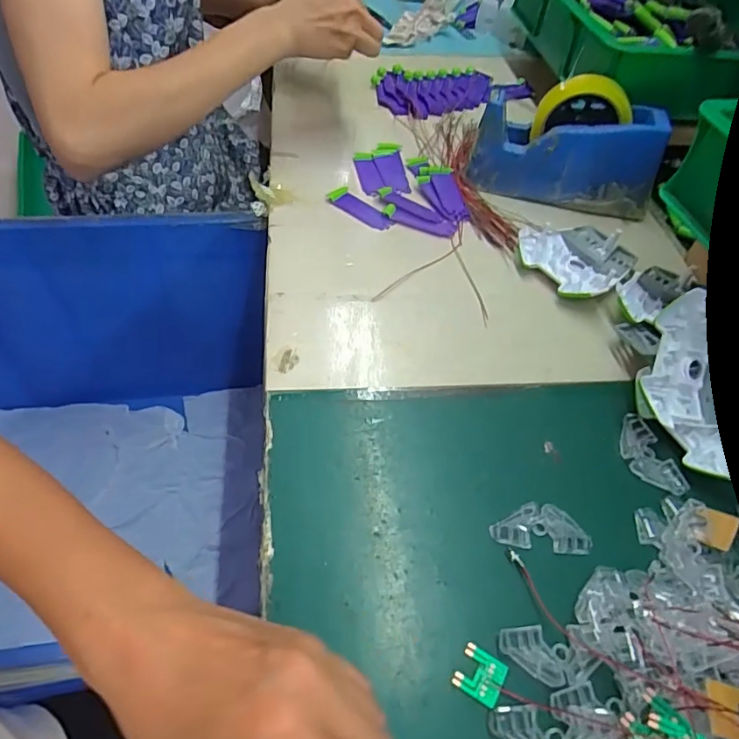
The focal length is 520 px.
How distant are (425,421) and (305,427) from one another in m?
0.093

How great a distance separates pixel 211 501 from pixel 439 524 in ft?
1.614

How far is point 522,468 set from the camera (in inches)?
15.19

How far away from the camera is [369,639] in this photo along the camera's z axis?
0.305 m

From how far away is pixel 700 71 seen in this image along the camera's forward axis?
552 mm

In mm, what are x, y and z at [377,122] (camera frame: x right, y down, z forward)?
(11, -324, 678)

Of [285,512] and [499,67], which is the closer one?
[285,512]

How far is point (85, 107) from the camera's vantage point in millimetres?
469

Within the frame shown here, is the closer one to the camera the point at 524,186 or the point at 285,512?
the point at 285,512

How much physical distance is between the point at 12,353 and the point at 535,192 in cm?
72.6

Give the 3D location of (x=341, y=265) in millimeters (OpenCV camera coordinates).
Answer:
(-27, -100, 499)

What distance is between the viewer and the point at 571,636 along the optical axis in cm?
30.6

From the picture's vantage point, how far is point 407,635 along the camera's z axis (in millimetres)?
308

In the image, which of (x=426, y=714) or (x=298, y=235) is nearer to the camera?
(x=426, y=714)

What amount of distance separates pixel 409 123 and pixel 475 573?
569 millimetres

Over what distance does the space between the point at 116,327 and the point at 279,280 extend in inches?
14.78

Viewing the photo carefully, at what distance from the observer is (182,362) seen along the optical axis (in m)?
0.804

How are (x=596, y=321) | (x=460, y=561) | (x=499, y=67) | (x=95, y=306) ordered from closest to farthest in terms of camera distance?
(x=460, y=561)
(x=596, y=321)
(x=95, y=306)
(x=499, y=67)

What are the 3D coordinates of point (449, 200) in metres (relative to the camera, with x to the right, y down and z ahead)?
(0.088, -0.186, 0.571)

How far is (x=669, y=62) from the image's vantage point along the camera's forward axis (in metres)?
0.543

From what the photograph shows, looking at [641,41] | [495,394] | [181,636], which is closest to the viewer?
[181,636]

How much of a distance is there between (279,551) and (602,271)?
0.405m

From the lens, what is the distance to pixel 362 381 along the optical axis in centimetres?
41.9
